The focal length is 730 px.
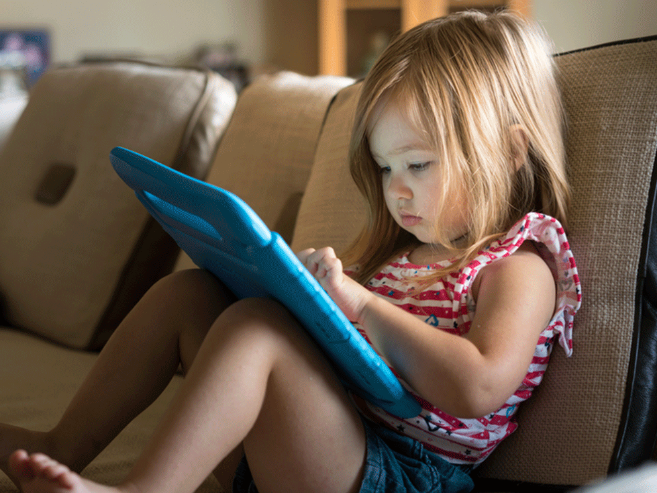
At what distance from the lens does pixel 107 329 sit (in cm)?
126

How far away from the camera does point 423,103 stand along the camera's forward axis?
77cm

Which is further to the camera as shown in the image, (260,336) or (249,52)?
(249,52)

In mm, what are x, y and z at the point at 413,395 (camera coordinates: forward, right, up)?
(763, 89, -156)

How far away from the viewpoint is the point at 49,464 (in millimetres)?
568

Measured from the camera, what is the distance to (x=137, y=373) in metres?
0.75

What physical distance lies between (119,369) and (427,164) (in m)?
0.39

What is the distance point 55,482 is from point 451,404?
34 centimetres

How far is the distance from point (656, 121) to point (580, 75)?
11 centimetres

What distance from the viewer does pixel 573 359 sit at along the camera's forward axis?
75cm

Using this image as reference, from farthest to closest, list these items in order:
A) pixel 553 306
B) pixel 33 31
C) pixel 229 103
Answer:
pixel 33 31 → pixel 229 103 → pixel 553 306

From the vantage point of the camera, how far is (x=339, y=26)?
3.17m

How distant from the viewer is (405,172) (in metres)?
0.79

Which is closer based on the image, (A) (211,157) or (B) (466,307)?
(B) (466,307)

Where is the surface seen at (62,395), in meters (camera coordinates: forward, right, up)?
(1.02, -0.38, -0.21)

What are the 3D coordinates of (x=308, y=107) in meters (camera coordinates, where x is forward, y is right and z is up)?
(1.17, -0.03, 0.22)

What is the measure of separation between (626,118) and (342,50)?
99.8 inches

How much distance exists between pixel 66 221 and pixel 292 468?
84 centimetres

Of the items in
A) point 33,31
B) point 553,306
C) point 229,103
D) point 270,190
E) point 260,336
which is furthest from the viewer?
point 33,31

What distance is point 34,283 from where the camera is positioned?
134cm

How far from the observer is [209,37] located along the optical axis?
350 centimetres

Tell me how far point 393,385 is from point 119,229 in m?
0.76

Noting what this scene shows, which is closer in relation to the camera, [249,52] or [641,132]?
[641,132]
